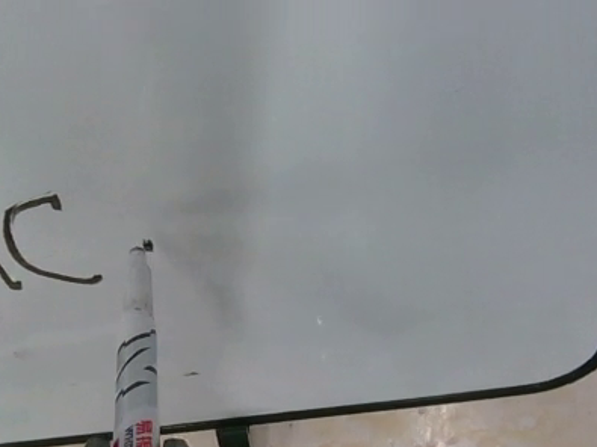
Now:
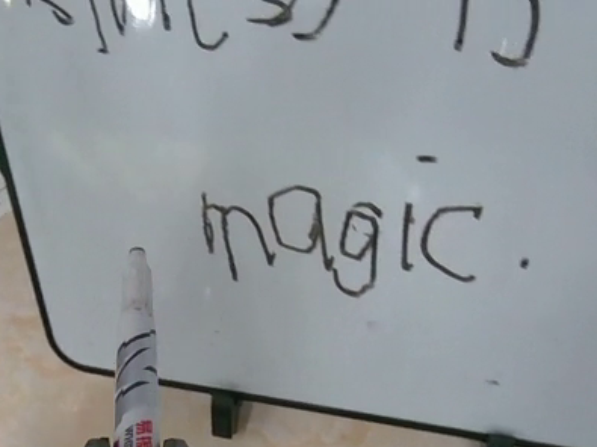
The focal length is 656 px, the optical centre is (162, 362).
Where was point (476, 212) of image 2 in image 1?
[53, 202]
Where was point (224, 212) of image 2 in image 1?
out of view
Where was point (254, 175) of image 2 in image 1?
out of view
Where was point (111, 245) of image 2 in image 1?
out of view
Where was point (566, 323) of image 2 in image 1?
[234, 300]
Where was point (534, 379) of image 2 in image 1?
[234, 364]
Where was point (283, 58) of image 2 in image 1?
out of view
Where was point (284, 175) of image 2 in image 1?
out of view
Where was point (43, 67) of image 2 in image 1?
out of view
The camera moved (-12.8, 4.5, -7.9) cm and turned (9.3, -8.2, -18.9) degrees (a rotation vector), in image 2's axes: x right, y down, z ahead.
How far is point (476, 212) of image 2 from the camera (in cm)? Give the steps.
Same point in image 1: (53, 202)
Lens distortion: small
Corrected for the turn = (53, 202) rotated by (-9.3, 8.2, 18.9) degrees = (186, 300)
Shift in x = 186 - 476 = -290 px
Pixels from centre = 186 - 162 = 24 px
Depth = (focal length × move right - pixels from centre × move ahead) / shift = (656 × (-12.8) - 24 × (-7.9)) / (-290) = (-8396.8 - (-189.6)) / (-290) = -8207.2 / (-290) = 28.3 cm
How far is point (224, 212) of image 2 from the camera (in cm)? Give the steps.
Same point in image 1: out of view, so can't triangulate
Estimated depth ≈ 32.6 cm
